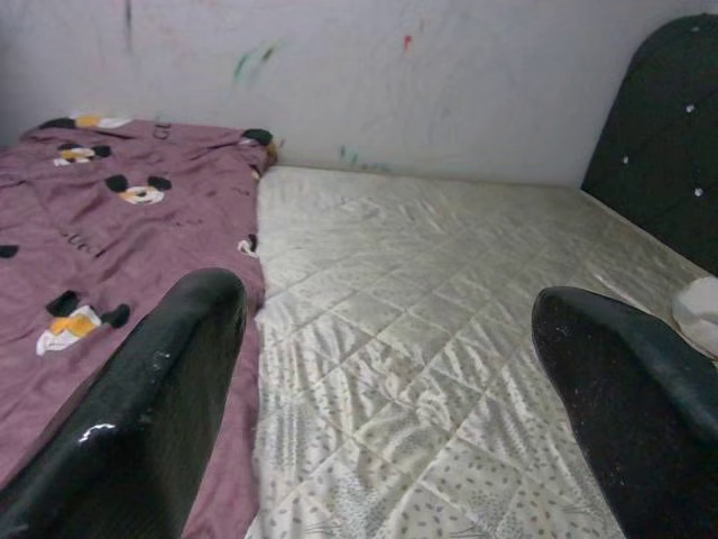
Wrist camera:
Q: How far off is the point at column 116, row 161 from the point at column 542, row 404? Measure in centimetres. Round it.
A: Close to 104 centimetres.
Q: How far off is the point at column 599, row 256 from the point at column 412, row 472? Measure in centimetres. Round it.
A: Close to 86 centimetres.
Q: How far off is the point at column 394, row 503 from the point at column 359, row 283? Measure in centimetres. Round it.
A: Close to 44 centimetres.
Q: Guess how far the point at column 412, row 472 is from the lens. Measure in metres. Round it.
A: 0.54 metres, roughly.
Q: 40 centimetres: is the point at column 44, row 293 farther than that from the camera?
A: Yep
